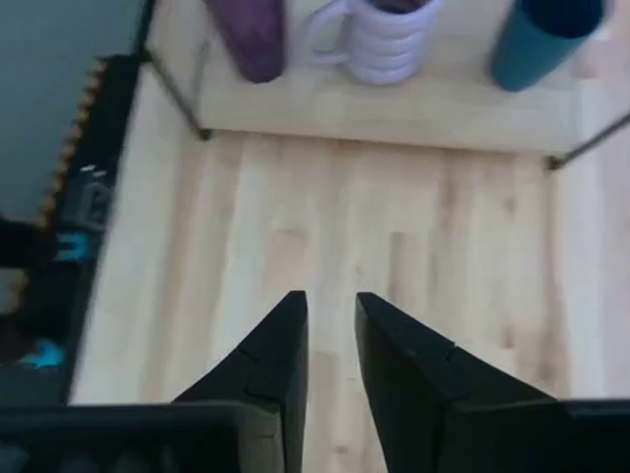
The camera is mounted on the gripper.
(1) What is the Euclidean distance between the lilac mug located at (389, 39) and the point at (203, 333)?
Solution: 34.6 cm.
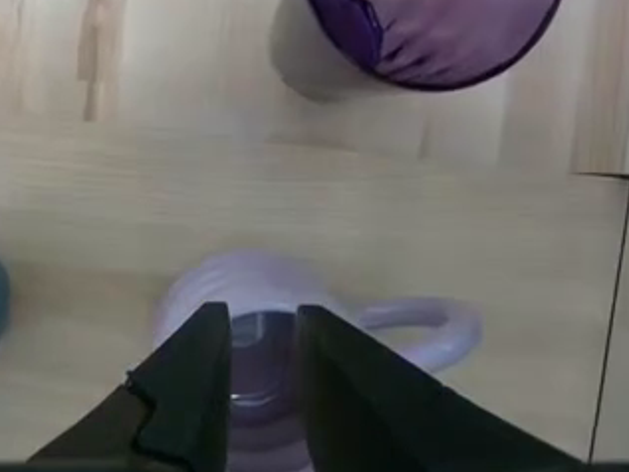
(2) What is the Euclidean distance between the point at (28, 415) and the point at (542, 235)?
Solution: 28.2 cm.
